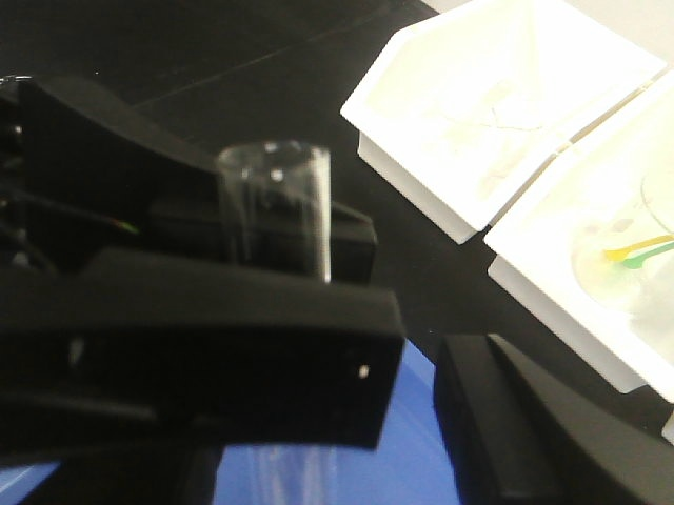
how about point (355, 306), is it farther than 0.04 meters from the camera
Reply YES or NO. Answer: YES.
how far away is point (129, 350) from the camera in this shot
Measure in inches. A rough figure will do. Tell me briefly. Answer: Along the camera's viewing axis, point (129, 350) is 3 inches out.
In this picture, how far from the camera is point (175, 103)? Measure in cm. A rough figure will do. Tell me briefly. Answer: Along the camera's viewing axis, point (175, 103) is 52 centimeters out.
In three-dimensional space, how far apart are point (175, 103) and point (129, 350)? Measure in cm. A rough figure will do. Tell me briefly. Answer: The straight-line distance between point (175, 103) and point (129, 350) is 48 centimeters.
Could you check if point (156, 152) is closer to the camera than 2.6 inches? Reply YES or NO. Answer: NO.
